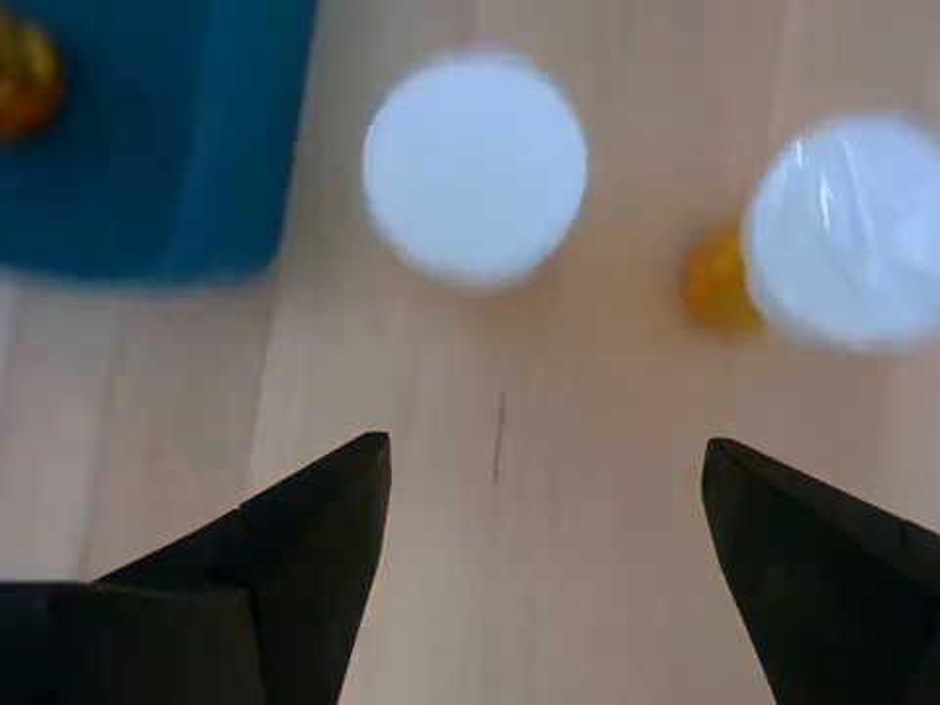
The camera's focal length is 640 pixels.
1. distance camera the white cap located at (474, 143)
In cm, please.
It's 12.5 cm away.
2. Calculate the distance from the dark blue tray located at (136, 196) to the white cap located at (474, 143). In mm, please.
My estimate is 127 mm.
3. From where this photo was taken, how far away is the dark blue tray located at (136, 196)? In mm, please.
I'd estimate 194 mm.
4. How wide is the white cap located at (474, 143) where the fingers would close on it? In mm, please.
About 44 mm, judging by the image.
